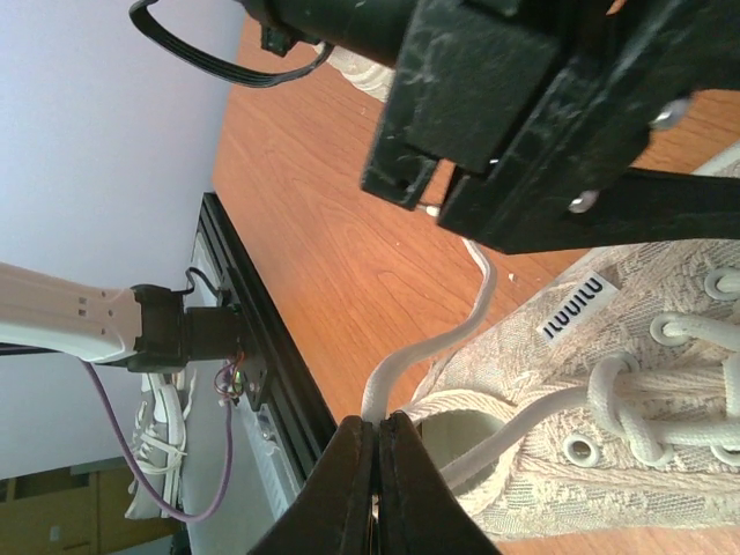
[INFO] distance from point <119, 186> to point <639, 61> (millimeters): 757
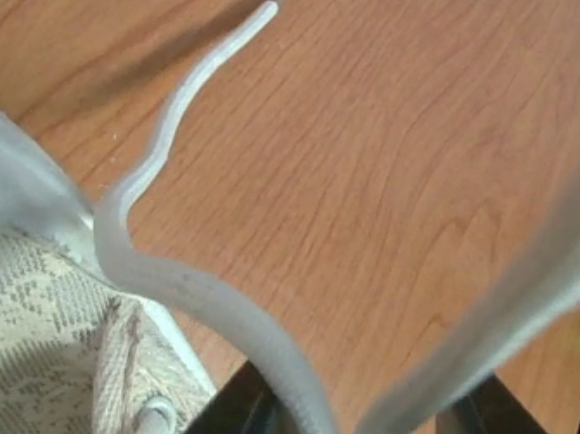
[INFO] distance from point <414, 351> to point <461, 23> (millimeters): 144
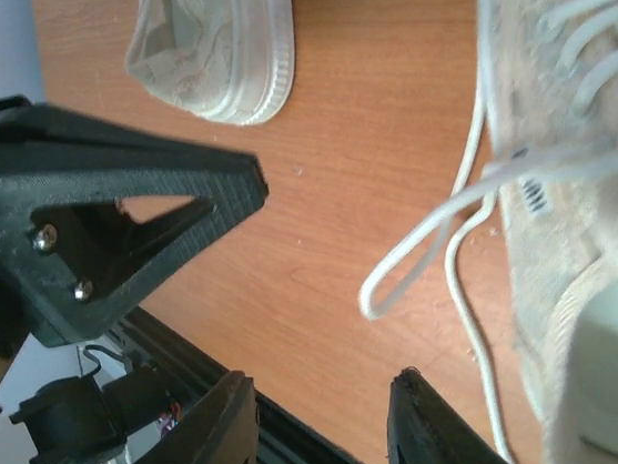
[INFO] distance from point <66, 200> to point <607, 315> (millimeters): 180
